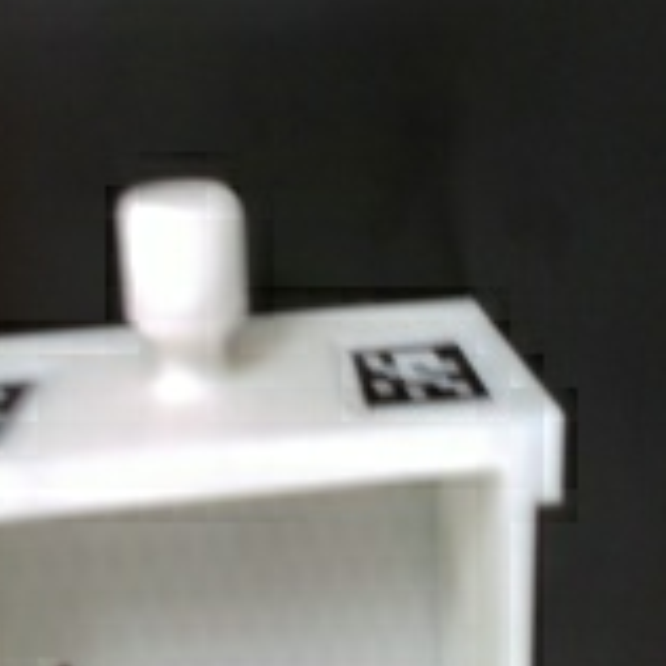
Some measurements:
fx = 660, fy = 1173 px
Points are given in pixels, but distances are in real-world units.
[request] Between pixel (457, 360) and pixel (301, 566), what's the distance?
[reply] Measured in 3D, the distance from pixel (457, 360) to pixel (301, 566) is 4.8 centimetres.
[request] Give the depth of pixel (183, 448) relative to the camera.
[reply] From the viewpoint of this photo, pixel (183, 448) is 9.5 centimetres away.
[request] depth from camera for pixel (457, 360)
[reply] The distance from the camera to pixel (457, 360) is 11.7 centimetres.
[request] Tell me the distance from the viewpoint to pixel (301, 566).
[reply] Pixel (301, 566) has a depth from the camera of 14.5 centimetres.
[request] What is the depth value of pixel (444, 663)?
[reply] The estimated depth of pixel (444, 663) from the camera is 14.9 centimetres.
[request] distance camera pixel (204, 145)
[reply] The distance between the camera and pixel (204, 145) comes out to 13.1 centimetres.
